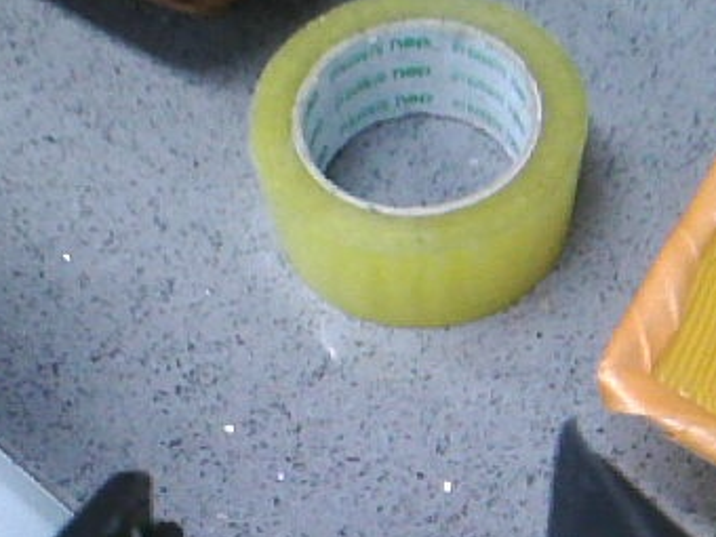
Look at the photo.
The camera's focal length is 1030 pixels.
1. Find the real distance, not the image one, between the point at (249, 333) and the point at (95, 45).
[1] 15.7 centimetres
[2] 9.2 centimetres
[1]
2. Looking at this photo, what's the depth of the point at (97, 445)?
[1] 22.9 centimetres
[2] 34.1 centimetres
[2]
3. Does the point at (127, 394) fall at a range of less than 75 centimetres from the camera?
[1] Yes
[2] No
[1]
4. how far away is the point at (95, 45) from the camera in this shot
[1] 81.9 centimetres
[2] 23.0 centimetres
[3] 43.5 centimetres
[3]
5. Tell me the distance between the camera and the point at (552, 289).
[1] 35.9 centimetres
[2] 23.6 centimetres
[1]
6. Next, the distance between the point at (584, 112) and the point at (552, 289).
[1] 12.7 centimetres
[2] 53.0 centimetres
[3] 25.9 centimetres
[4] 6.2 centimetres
[4]
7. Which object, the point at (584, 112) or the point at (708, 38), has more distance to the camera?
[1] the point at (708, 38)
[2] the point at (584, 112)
[1]
